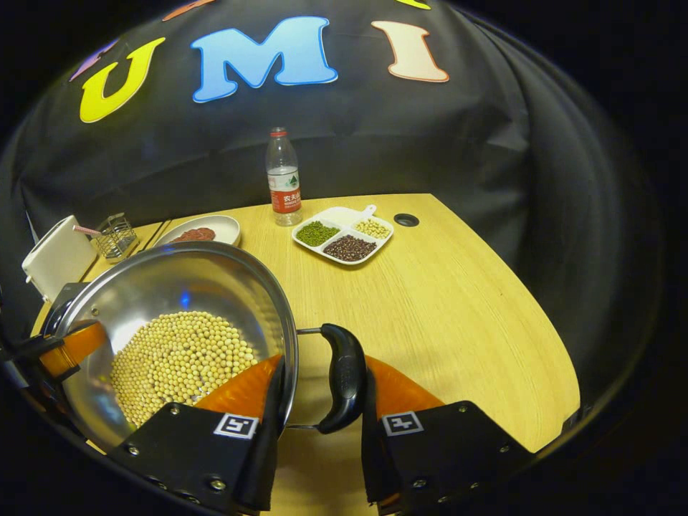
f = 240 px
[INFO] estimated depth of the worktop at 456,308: 28.2 centimetres
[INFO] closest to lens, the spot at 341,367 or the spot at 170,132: the spot at 341,367
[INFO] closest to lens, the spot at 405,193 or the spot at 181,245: the spot at 181,245
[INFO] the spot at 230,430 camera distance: 4.9 centimetres
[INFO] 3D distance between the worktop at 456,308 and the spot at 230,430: 30.2 centimetres
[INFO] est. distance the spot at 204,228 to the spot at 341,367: 45.1 centimetres
